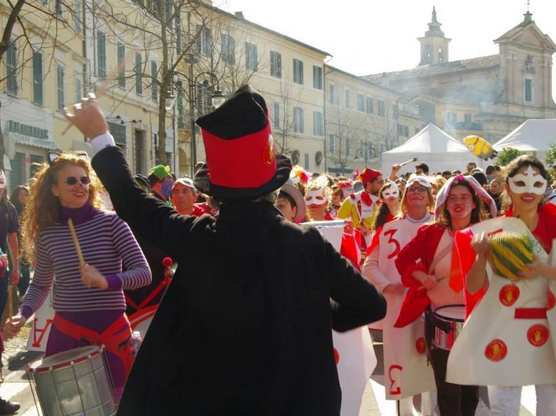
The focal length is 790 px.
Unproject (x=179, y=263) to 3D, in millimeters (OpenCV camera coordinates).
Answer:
(-328, 185, 2655)

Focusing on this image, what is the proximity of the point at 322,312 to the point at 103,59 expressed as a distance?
27.0 meters

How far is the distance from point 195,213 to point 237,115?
216 inches

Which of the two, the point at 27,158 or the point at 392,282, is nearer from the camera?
the point at 392,282

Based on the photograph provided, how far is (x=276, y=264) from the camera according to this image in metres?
2.53

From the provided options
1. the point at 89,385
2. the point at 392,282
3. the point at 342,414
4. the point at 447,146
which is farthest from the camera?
the point at 447,146

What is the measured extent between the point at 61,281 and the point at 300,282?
2.51 metres

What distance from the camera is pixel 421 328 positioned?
576cm

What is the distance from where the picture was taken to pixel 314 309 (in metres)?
2.55

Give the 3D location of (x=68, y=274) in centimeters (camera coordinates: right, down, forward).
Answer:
(-122, 39, 463)

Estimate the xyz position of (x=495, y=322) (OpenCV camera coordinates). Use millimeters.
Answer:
(1257, 665, 4562)

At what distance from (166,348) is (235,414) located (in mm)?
309

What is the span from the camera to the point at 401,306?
573cm

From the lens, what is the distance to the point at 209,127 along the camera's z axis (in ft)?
8.49

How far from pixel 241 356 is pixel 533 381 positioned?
8.55 ft

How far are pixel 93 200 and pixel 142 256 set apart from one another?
0.54m

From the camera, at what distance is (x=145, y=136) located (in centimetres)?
3327

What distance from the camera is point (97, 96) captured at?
2823mm

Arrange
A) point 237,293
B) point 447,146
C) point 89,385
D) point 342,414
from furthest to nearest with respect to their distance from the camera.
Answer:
1. point 447,146
2. point 342,414
3. point 89,385
4. point 237,293

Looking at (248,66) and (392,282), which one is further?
(248,66)

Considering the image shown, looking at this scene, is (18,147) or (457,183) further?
(18,147)

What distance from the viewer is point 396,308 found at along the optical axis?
19.8 feet

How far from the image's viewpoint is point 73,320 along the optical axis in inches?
179
